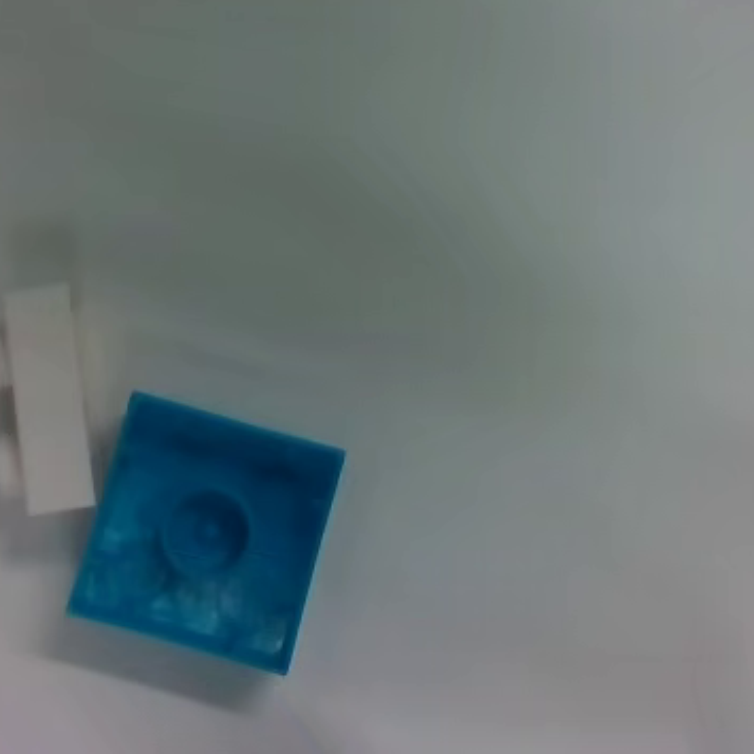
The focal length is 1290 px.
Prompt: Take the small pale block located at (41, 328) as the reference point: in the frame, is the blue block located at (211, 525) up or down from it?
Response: Down.

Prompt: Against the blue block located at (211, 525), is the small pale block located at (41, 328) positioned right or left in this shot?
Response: Left.

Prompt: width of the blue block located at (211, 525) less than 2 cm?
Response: Nope.

